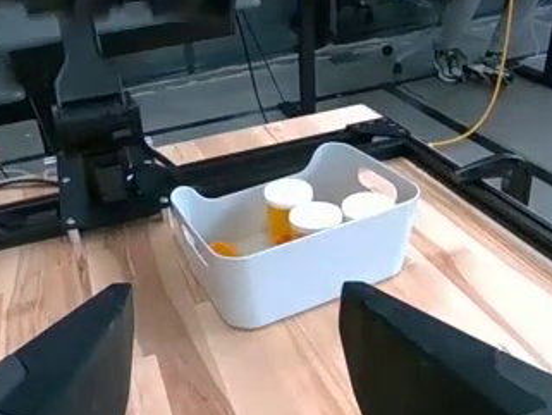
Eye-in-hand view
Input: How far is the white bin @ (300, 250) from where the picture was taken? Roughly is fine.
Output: 44 centimetres
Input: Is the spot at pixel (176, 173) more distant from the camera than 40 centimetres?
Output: Yes
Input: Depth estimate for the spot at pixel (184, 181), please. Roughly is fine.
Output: 65 centimetres
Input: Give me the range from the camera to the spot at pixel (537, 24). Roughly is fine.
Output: 362 centimetres
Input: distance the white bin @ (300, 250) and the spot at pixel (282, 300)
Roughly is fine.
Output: 5 centimetres
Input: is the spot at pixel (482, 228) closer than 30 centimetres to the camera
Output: No
